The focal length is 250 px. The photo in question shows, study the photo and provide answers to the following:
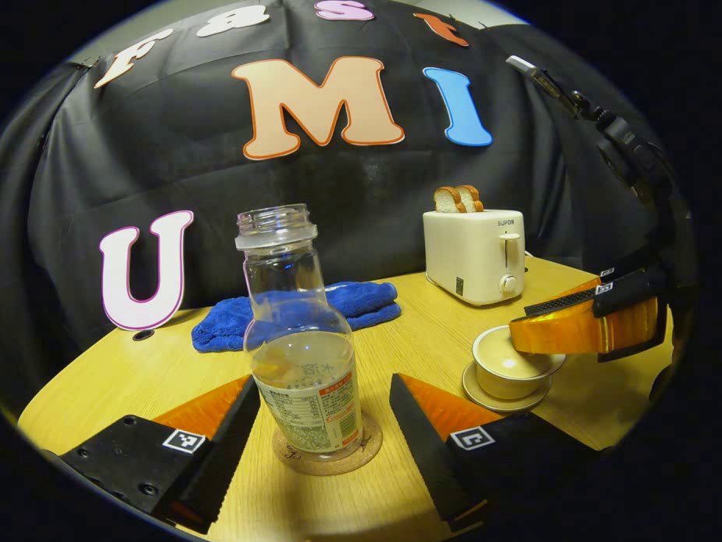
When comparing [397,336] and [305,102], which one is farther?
[305,102]

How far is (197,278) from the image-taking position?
0.479 m

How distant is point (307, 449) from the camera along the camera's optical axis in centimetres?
12.0

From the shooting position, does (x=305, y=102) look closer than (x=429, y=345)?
No

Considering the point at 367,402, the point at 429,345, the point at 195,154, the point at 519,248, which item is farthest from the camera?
the point at 195,154

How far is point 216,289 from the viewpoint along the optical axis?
1.651 feet

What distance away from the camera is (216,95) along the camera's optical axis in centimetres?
33.8

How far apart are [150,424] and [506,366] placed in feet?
0.773

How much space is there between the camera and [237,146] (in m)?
0.400

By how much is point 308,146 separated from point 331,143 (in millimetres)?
48

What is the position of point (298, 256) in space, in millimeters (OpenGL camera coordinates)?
(-27, 7, -105)

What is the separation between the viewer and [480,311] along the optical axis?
1.159 ft

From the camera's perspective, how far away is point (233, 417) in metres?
0.085

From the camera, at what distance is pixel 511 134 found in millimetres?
505

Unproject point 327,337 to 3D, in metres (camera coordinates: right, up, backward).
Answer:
(-0.015, -0.035, -0.113)

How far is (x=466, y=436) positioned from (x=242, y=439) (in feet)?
0.337

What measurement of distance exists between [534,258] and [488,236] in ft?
1.354
